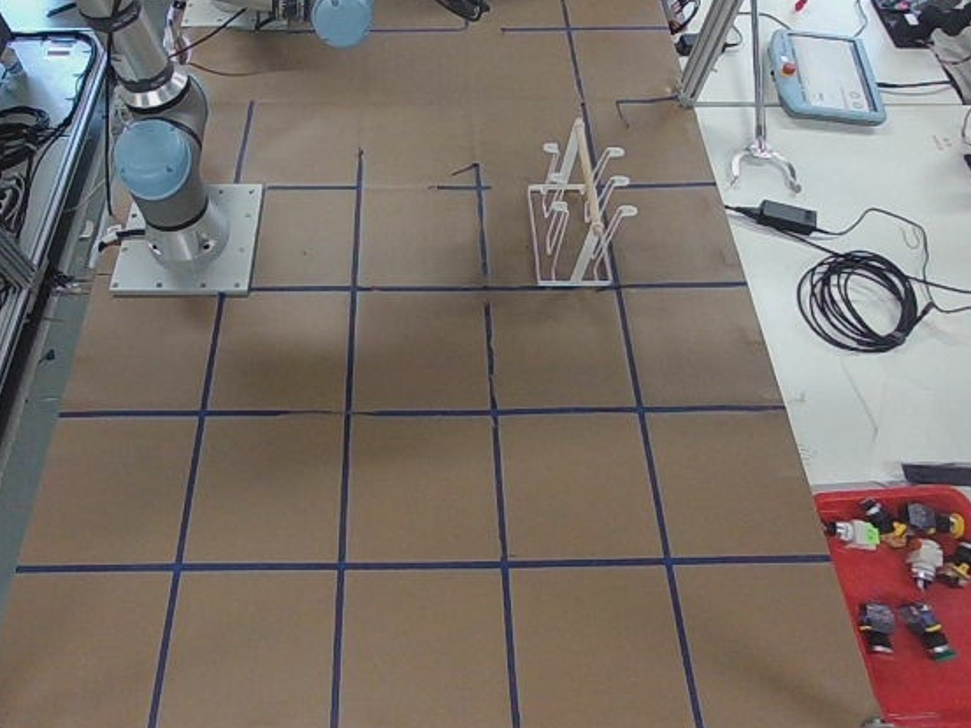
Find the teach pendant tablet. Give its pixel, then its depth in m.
(820, 78), 1.519 m
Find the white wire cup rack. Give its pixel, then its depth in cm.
(571, 227), 124.7 cm
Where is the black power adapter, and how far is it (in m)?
(778, 211), 1.323 m
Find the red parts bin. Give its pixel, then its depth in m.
(906, 555), 1.001 m
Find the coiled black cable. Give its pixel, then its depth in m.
(855, 302), 1.226 m
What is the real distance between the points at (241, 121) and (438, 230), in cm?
51.0
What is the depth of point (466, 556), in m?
0.951
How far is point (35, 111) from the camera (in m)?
2.328
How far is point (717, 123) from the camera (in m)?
1.485
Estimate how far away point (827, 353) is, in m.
1.192
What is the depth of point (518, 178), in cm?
130.7
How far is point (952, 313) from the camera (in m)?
1.221
